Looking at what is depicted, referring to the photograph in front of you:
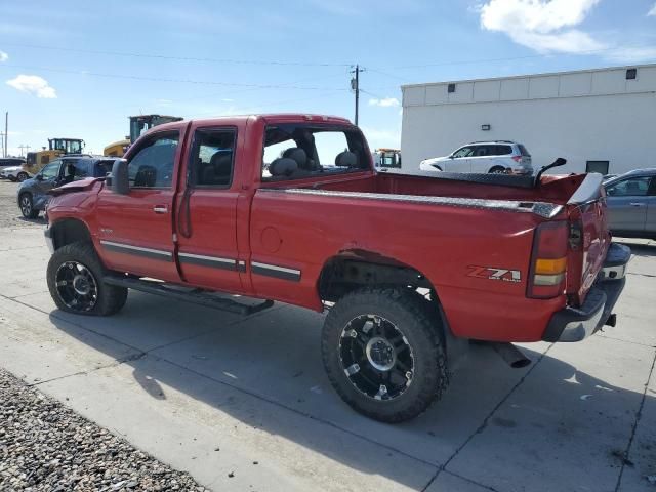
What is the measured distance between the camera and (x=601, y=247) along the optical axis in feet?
12.1

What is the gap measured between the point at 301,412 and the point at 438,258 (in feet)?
4.82

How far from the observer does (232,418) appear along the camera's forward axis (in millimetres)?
3492

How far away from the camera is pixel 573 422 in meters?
3.50

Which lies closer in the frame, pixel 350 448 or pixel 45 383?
pixel 350 448

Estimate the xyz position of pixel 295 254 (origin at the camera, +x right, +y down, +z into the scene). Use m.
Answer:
(-0.23, 0.06, 3.69)

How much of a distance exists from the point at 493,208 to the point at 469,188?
1898mm

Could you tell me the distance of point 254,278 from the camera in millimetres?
3992

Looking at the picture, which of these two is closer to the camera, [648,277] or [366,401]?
[366,401]

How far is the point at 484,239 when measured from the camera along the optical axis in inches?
112

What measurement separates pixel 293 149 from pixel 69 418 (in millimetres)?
2753

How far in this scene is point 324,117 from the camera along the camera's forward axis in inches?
196

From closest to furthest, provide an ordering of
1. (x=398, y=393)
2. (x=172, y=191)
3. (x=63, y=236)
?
1. (x=398, y=393)
2. (x=172, y=191)
3. (x=63, y=236)

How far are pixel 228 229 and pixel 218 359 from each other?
1.24 metres

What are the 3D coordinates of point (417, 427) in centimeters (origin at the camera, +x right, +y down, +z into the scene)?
(59, 119, 340)

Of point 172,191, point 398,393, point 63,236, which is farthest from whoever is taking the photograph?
point 63,236

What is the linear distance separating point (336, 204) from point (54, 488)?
2269 mm

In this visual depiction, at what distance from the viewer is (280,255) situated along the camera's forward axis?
378 cm

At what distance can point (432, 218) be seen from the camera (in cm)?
304

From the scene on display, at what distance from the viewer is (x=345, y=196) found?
11.3 feet

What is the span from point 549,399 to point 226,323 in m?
3.20

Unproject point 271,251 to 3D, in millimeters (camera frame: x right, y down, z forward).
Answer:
(-420, 42, 3828)
